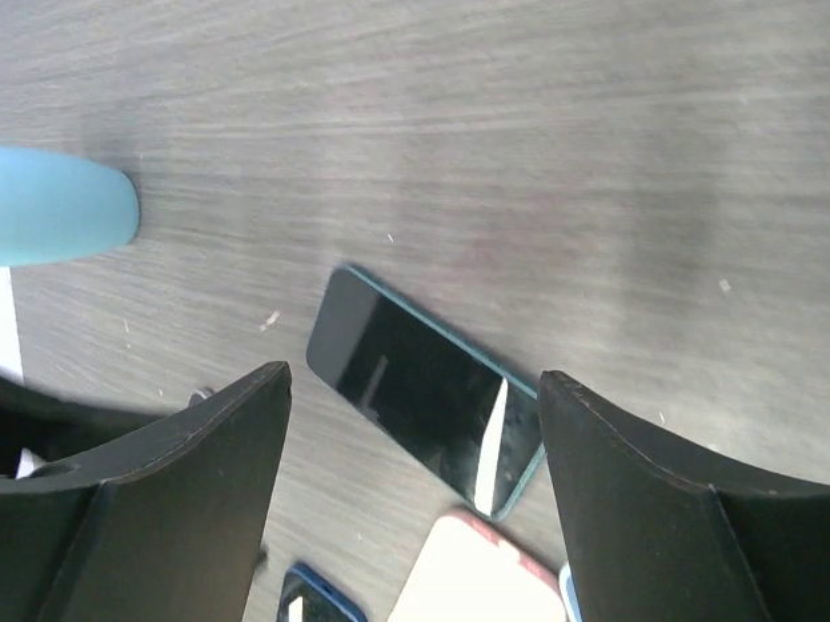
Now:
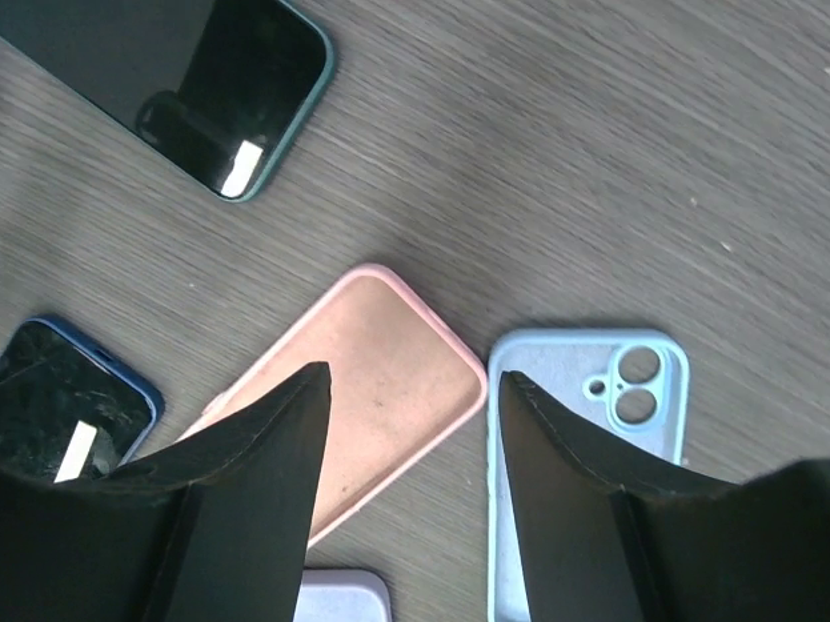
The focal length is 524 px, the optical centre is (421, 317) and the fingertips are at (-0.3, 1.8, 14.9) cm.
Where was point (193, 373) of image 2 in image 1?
[377, 598]
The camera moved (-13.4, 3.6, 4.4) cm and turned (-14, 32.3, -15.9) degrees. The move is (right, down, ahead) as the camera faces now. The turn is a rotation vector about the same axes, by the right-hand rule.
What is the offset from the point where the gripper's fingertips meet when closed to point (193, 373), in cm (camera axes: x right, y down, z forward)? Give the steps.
In image 1: (377, 598)
Lens distortion: small
Corrected for the turn = (377, 598) rotated by (14, -32.3, 15.9) degrees = (-28, 430)
Parallax in x = -28 - 193 = -221 px
Pixels from centre = -28 - 421 = -449 px
Depth = (focal length * move right - pixels from centre * move ahead) / parallax = (524 * (-13.4) - (-449) * 4.4) / (-221) = (-7021.6 - (-1975.6)) / (-221) = -5046 / (-221) = 22.8 cm
Right of the camera = (x - centre x) * depth / focal length = (193 - 421) * 22.8 / 524 = -9.9 cm
Down from the camera = (y - centre y) * depth / focal length = (373 - 317) * 22.8 / 524 = 2.4 cm
Offset = (right, down, depth) - fingertips = (-9.9, 2.4, 22.8) - (-0.3, 1.8, 14.9) = (-9.6, 0.6, 7.9) cm
Between the fingers? no
